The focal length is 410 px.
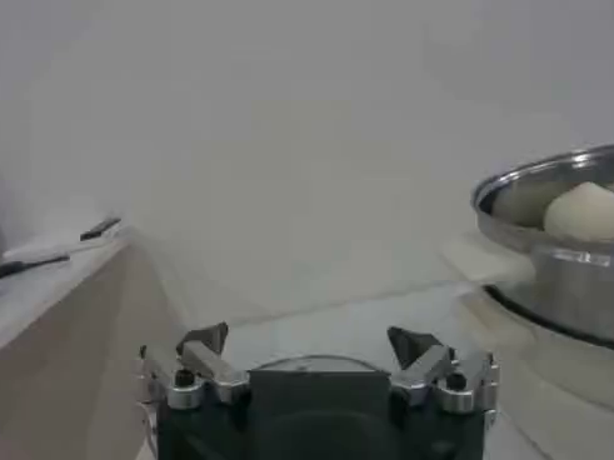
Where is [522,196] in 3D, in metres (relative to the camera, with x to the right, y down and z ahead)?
(0.230, -0.036, 0.451)

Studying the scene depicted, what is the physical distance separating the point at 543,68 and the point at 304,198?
0.391 metres

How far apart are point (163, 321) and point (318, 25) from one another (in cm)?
56.1

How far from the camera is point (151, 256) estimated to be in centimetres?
70.4

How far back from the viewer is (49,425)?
0.805 m

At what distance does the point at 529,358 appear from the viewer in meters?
0.334

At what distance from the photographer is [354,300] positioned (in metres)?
0.718

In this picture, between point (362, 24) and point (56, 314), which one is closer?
point (362, 24)

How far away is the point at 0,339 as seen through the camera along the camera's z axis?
37.5 cm

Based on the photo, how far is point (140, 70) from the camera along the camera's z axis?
61.5 cm

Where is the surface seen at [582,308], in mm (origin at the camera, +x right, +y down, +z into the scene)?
(178, 51, 274)

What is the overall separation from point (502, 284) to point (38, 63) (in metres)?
0.698

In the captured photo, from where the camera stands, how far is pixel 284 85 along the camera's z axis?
2.034 ft

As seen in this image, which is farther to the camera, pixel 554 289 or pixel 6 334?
pixel 6 334

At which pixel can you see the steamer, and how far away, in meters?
(604, 281), 0.256 meters

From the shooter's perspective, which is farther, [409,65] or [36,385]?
[36,385]

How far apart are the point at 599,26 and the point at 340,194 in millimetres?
420

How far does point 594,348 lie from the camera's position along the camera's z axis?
0.274m
